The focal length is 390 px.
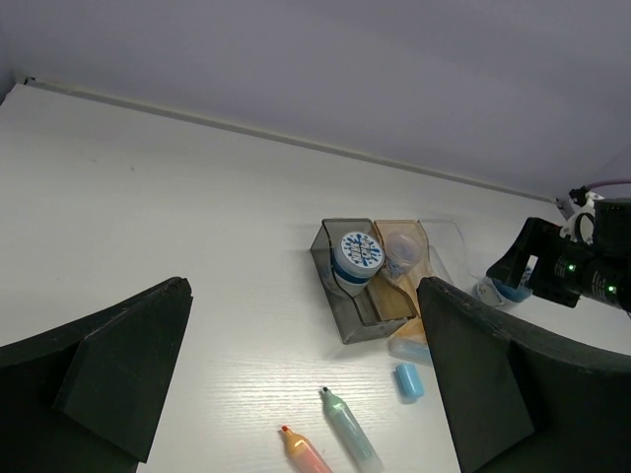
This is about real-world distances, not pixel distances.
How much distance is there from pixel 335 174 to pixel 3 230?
18.89 inches

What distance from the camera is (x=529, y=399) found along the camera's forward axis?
72mm

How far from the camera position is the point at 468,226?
74.0 cm

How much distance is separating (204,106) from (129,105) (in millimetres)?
121

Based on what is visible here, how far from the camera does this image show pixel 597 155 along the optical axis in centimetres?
86.5

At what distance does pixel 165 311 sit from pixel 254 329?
1.111ft

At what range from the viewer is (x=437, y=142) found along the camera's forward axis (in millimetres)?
793

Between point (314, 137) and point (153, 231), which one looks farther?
point (314, 137)

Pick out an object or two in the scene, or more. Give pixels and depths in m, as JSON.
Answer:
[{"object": "orange stick", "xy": [301, 448], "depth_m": 0.383}, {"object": "table", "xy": [148, 197], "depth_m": 0.519}]

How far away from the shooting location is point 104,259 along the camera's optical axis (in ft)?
1.45

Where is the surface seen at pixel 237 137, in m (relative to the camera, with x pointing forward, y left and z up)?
(0.663, 0.140, 0.180)

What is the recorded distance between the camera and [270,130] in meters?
0.73

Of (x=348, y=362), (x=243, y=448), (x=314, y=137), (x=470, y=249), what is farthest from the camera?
(x=314, y=137)

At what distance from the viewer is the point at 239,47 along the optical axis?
60.5 cm

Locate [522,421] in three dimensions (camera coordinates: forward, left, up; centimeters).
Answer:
(7.5, -4.0, -3.5)

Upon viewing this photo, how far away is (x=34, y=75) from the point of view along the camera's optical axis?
600mm

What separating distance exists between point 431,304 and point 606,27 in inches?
30.03

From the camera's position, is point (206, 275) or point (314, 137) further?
point (314, 137)
